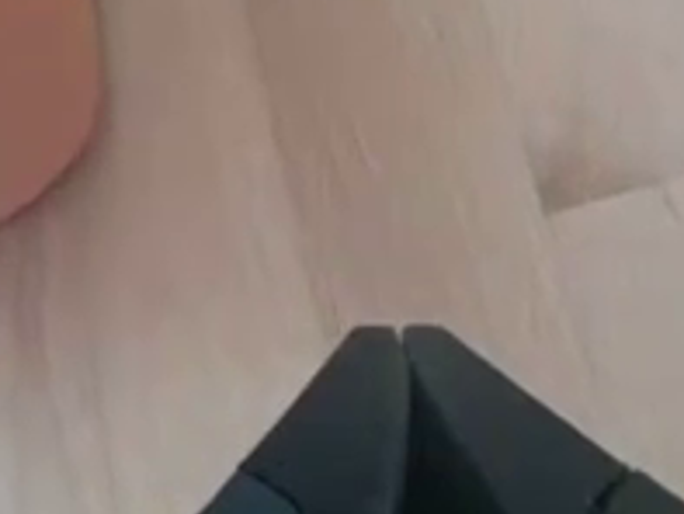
What's the depth of the surface at (279, 345) in this frame? Measure in centimeters. Return JSON.
Answer:
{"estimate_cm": 21.5}
How far does the surface at (598, 224) lie from the point of view of this shot? Measure in centimeters. Return JSON.
Answer:
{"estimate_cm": 20.3}
is the surface at (307, 314) closer than 37 cm to the camera
Return JSON.
Answer:
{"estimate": true}
Report the depth value at the surface at (15, 369). Measure in centimeters. Return JSON.
Answer:
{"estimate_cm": 23.0}
For this image, determine the depth of the surface at (74, 151). Measure in centimeters. Return JSON.
Answer:
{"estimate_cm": 22.9}
Is the surface at (557, 88) less than 52 cm from the camera? Return JSON.
Answer:
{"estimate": true}
Less than 9 cm from the camera: is that where the surface at (546, 317) is? Return JSON.
Answer:
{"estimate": false}
Estimate the real-world distance between the surface at (307, 314) and the surface at (557, 88). Measure in centimeters. Return JSON.
Answer:
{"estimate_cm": 6.3}
